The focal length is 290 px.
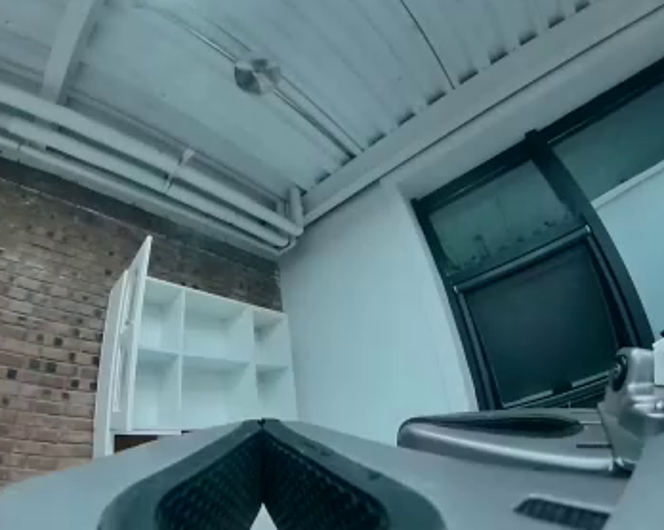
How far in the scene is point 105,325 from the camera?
1.01m

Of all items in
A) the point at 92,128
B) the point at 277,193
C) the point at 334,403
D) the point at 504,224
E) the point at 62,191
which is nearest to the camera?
the point at 92,128

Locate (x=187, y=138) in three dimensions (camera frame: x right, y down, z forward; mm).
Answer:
(-858, -817, 1570)

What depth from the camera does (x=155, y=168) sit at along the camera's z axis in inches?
52.88

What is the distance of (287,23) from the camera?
1.18 meters

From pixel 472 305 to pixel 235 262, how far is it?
157.3 centimetres

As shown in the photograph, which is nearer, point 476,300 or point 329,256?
point 476,300

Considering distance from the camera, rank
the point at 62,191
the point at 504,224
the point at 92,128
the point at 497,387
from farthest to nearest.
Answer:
the point at 504,224 > the point at 497,387 > the point at 62,191 > the point at 92,128

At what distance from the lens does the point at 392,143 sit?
1899mm

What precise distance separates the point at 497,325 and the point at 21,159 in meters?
2.76

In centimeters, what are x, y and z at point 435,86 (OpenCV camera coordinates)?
(68.2, -108.9, 167.3)

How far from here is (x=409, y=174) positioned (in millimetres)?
1887

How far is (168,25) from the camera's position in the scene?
3.296ft

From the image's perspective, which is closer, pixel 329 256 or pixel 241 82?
pixel 241 82

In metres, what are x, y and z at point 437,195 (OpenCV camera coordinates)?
(0.767, -0.496, 2.090)

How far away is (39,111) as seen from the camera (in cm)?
76.2

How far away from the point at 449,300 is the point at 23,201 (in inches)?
94.73

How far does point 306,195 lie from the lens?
2.23 metres

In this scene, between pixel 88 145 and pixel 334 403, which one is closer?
pixel 88 145

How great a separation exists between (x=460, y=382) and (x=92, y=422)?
168.5cm

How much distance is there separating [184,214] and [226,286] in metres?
0.55

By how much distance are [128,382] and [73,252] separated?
2.993 ft

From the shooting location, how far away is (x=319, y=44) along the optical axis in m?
1.31
